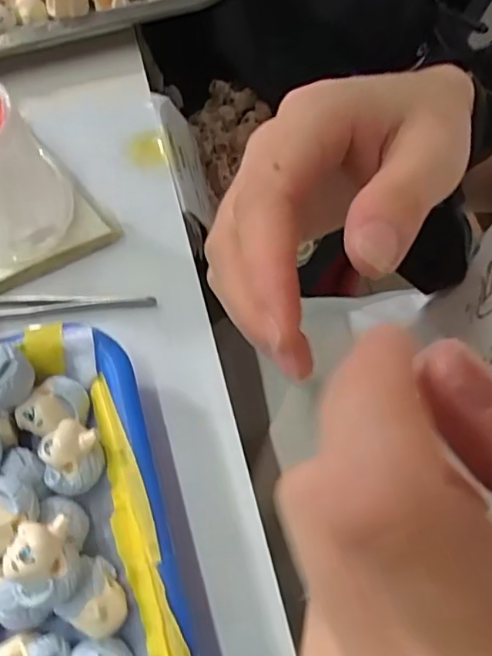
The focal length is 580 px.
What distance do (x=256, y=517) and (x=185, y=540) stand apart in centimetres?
4.6

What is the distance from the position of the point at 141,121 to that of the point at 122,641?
0.251 m

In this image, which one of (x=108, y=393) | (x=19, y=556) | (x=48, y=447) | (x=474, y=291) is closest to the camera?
(x=19, y=556)

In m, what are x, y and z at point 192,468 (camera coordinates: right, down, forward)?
(-0.023, 0.061, 0.243)

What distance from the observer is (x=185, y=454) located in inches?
9.63

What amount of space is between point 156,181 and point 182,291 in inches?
2.57

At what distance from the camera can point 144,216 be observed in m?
0.292

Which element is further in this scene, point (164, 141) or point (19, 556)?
point (164, 141)

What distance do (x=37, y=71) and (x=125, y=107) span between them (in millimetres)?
58

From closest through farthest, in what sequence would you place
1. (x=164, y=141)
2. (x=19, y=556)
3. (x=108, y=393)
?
1. (x=19, y=556)
2. (x=108, y=393)
3. (x=164, y=141)

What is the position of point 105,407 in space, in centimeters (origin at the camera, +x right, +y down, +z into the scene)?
(-5.6, 3.2, 22.2)

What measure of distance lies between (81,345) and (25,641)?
11.0 cm

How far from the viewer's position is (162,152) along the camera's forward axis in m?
0.306

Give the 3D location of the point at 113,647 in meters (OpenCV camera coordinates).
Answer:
(-0.045, 0.110, 0.186)

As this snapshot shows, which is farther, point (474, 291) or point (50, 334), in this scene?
point (474, 291)

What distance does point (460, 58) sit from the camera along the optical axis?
25.6 centimetres

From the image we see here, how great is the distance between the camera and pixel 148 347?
261 mm

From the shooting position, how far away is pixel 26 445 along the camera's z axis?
0.220 metres

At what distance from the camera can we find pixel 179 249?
287mm

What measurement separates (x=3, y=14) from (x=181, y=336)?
0.656ft

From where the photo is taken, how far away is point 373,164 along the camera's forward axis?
190mm

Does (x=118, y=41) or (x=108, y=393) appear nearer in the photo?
(x=108, y=393)

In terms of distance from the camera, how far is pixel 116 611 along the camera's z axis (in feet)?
0.620
